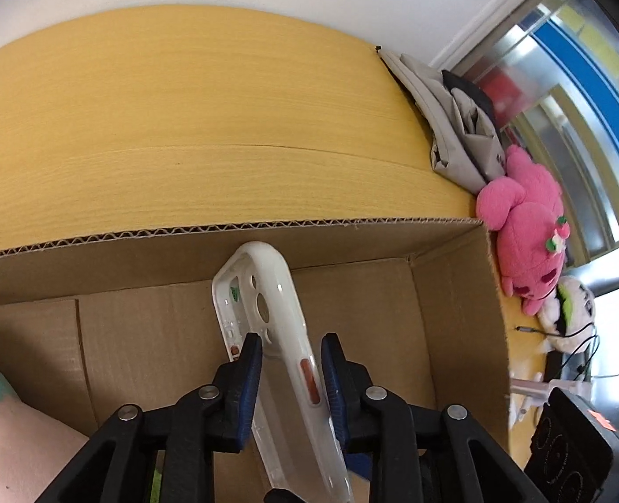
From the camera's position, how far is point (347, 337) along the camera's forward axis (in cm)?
18.4

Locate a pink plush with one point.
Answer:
(524, 225)

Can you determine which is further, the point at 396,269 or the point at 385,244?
the point at 396,269

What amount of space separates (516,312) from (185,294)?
441 millimetres

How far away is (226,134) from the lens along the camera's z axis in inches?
8.32

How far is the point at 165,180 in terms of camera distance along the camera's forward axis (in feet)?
0.573

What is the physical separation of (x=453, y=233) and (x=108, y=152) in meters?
0.272

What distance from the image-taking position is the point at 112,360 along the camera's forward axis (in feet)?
0.378

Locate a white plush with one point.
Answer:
(568, 309)

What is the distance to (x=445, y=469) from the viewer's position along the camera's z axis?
47 mm

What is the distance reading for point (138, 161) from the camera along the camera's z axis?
16.9 cm

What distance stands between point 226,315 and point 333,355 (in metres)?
0.073

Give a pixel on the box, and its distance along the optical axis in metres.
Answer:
[462,318], 0.185 metres

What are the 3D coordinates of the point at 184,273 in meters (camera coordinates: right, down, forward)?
(-0.066, 0.011, 0.134)

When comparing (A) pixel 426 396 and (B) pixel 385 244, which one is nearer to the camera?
(B) pixel 385 244

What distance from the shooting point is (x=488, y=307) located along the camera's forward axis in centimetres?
16.4

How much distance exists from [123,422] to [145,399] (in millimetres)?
84

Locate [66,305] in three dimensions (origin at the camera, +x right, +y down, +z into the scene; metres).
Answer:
(-0.145, 0.030, 0.111)

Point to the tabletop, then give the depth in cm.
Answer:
(161, 119), 19.1 cm

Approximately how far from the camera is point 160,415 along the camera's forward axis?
0.063 m

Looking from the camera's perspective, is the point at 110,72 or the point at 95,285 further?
the point at 110,72
